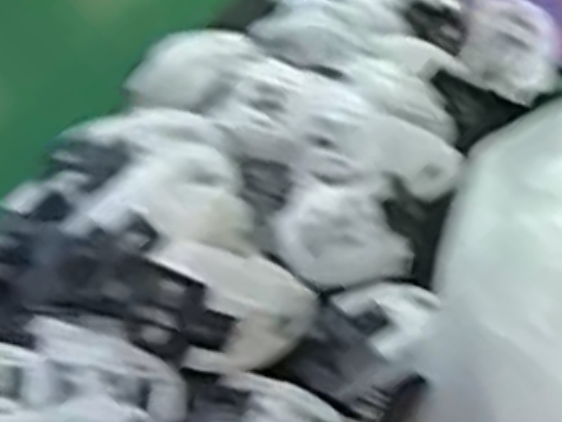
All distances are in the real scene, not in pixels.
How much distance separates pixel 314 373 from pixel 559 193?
17.9cm

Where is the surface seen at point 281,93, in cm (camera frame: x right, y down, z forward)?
(0.0, -7.6, 77.1)

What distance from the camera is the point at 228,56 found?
0.808 meters

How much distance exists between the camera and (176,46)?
81.5cm

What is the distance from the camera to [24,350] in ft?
2.124

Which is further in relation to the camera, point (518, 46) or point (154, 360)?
point (518, 46)

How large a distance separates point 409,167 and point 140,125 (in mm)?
181

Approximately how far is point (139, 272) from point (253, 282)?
64 millimetres

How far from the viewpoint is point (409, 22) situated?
90.7 centimetres

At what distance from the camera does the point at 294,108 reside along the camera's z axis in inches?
30.41

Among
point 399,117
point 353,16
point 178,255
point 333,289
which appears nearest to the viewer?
point 178,255

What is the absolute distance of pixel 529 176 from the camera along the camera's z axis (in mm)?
680

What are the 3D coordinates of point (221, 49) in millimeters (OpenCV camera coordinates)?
(-40, -109, 812)

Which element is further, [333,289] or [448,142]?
[448,142]

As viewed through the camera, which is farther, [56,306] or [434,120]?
[434,120]

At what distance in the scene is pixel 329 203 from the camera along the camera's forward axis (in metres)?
0.724

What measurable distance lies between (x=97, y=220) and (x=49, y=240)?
0.087 m

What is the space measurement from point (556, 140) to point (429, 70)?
0.176m

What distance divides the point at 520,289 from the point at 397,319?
0.080 m

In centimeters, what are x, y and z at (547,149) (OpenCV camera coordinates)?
(15.8, -3.7, 68.6)

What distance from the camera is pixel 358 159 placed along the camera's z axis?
0.786 meters

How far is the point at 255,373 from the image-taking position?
26.49 inches

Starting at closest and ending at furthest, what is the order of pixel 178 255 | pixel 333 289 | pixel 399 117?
1. pixel 178 255
2. pixel 333 289
3. pixel 399 117
